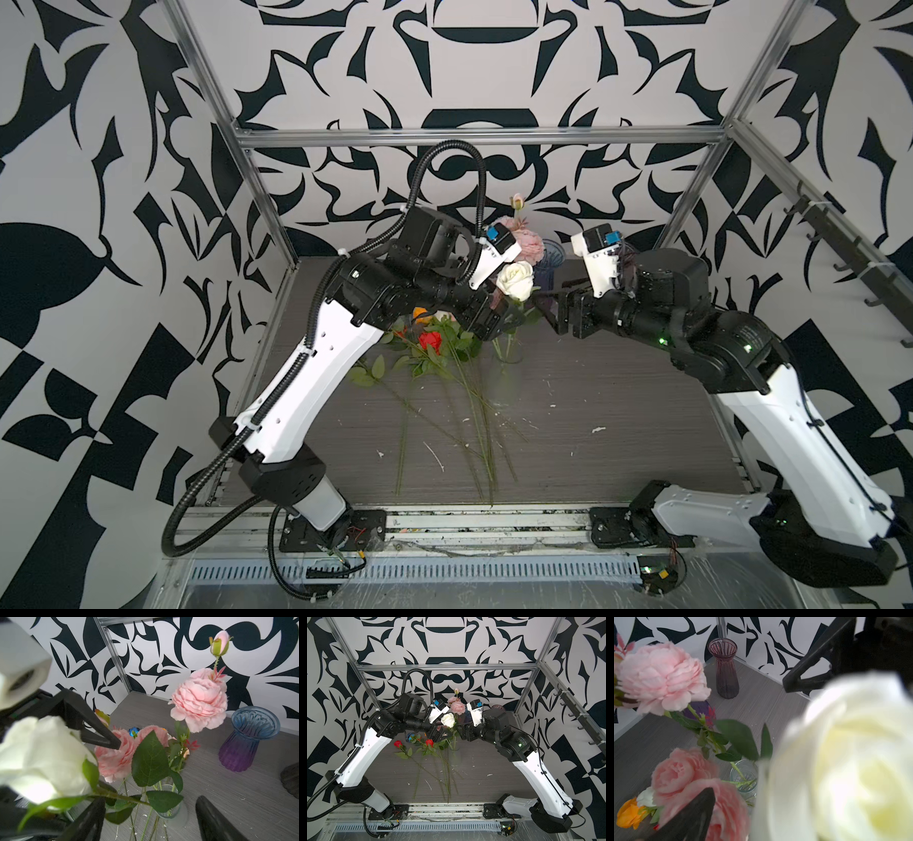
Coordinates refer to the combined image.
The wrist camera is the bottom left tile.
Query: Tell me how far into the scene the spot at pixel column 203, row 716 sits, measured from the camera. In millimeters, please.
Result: 158 mm
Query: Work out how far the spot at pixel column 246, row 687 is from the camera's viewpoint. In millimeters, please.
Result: 502 mm
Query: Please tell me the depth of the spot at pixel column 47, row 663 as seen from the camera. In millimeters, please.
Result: 87 mm
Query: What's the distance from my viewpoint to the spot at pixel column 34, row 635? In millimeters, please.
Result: 525 mm
